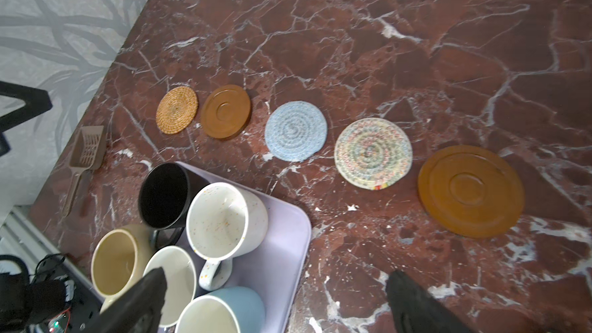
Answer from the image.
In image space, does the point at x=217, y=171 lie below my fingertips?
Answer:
no
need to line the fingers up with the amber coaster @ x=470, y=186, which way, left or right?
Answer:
right
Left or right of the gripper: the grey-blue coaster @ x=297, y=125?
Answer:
right
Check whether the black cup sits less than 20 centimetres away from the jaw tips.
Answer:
no
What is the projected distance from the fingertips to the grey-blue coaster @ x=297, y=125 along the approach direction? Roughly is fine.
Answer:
around 30 centimetres
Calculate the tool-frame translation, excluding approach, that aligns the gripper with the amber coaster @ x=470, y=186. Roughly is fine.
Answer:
26 centimetres right, 8 centimetres down
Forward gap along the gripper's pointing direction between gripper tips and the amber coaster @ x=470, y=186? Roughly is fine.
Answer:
around 17 centimetres
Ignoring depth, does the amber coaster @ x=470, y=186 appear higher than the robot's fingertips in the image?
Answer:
yes
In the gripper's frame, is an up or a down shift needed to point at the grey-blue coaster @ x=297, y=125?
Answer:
down
